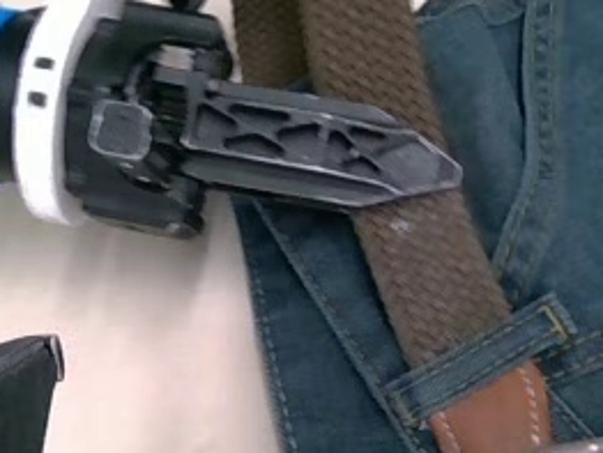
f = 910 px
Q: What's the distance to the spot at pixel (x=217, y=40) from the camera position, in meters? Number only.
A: 0.243
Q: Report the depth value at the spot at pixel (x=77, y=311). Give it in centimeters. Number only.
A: 29.5
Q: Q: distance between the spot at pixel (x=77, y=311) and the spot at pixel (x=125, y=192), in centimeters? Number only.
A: 7.1
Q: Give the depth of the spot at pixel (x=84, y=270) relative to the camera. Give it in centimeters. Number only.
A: 30.4
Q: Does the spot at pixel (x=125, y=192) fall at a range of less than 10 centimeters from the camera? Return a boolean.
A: False
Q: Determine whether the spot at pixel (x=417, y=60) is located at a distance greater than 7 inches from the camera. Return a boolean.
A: True
